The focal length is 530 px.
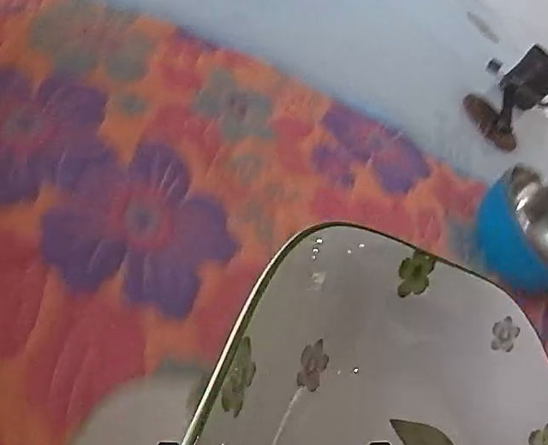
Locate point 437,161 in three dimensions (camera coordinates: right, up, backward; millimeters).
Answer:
(153, 62, -483)

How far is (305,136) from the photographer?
15.66 inches

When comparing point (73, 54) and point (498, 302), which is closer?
point (498, 302)

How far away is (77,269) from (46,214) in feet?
0.118

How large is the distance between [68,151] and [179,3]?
0.218 meters

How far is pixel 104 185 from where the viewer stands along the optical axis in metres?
0.283

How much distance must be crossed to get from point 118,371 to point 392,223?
24.0 cm

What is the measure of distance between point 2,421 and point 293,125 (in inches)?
11.40

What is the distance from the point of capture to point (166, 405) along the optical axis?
0.231 m

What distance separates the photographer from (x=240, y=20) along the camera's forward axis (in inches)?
18.33

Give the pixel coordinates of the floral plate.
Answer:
(340,351)

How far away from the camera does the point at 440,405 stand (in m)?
0.161

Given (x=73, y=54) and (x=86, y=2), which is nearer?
(x=73, y=54)

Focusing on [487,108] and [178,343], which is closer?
[178,343]

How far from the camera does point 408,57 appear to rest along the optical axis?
617 millimetres

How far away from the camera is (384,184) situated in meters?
0.416

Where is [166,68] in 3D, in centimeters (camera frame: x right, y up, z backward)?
(-7.6, 11.3, -36.5)

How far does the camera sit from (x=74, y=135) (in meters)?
0.291
